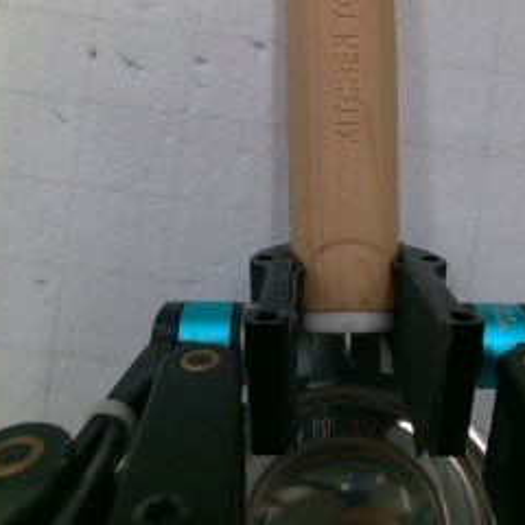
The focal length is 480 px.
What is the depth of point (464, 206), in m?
0.112
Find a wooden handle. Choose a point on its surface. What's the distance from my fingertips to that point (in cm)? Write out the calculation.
Where the fingertips would meet: pixel (338, 293), depth ≈ 11.4 cm
Wooden handle: pixel (340, 29), depth ≈ 8.2 cm
Forward = object depth - fingertip depth = 8.2 - 11.4 = -3.2 cm
Right of the fingertips ≈ -0.2 cm
Down from the fingertips ≈ -4.8 cm
Distance = √(forward² + right² + down²) = √((-3.2)² + (-0.2)² + (-4.8)²) = 5.8 cm
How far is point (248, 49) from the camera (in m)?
0.112
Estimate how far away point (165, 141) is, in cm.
11.1
